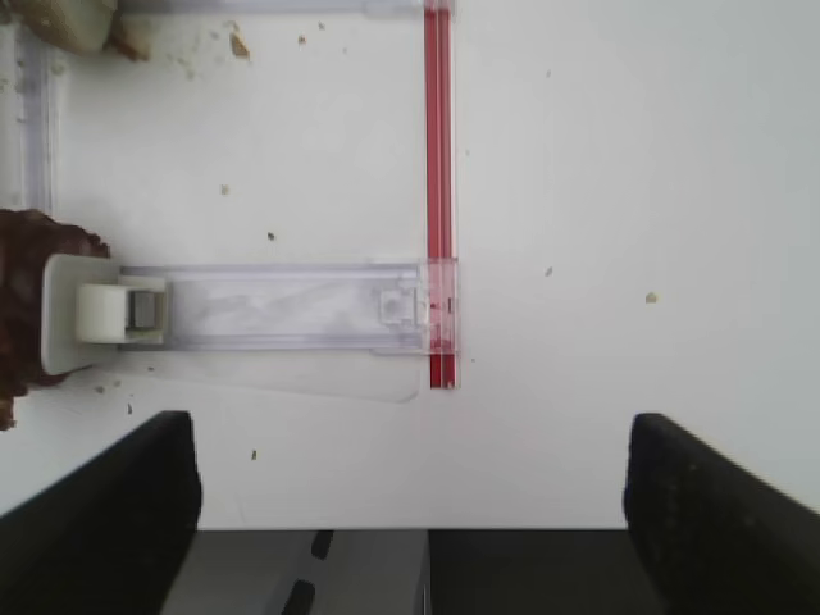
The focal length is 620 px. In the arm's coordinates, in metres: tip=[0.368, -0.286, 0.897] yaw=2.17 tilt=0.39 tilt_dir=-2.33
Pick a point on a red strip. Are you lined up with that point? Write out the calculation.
Red strip: pixel (440, 194)
Where the gripper would land: (438, 370)
Error right in the picture ≈ -0.001 m
Error up in the picture ≈ 0.072 m
Picture right, in the arm's axes = (cos(yaw), sin(yaw)) = (cos(2.17), sin(2.17)) = (-0.564, 0.826)
Picture up, in the arm's axes = (-sin(yaw), cos(yaw)) = (-0.826, -0.564)
Move = error right · picture right + error up · picture up = -0.001 · (-0.564, 0.826) + 0.072 · (-0.826, -0.564) = (-0.059, -0.041) m
Goal = tip + move = (0.368, -0.286) + (-0.059, -0.041) = (0.309, -0.327) m
Length of the move = √((-0.059)² + (-0.041)²) = 0.072 m
Lined up (within 0.02 m)? 0.072 ≥ 0.02, so no
